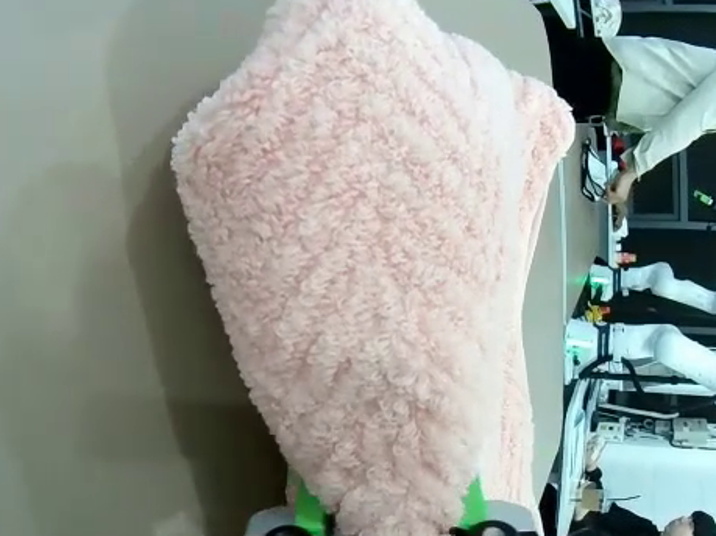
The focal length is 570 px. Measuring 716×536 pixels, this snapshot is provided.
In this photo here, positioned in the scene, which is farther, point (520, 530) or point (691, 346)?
point (691, 346)

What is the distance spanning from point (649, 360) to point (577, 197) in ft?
1.969

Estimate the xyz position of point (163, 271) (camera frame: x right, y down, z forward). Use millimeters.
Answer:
(-47, 0, 132)

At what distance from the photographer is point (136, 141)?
0.123m

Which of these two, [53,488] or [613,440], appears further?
[613,440]

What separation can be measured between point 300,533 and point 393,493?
2.0 cm

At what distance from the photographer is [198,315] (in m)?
0.142

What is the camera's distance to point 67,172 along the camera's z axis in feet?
0.349

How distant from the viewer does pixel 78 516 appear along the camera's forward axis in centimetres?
10.4

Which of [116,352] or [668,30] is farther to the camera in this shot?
[668,30]

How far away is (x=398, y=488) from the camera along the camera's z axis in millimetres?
106

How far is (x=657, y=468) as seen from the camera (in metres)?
3.912

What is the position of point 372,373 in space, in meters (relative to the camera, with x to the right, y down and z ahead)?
(0.003, 0.020, 0.106)

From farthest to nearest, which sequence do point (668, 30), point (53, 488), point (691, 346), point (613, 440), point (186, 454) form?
point (613, 440) → point (668, 30) → point (691, 346) → point (186, 454) → point (53, 488)

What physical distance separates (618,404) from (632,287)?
2.673 meters

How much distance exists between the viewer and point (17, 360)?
0.095 meters

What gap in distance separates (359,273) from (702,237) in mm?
4616

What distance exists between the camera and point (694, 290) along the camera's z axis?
217.6 centimetres

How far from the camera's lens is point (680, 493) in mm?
3536

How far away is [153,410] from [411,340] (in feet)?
0.216

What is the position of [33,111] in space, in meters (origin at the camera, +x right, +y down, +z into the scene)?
(-0.065, -0.032, 0.098)

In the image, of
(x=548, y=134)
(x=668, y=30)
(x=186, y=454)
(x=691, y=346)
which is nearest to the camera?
(x=186, y=454)

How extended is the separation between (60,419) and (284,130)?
0.243ft
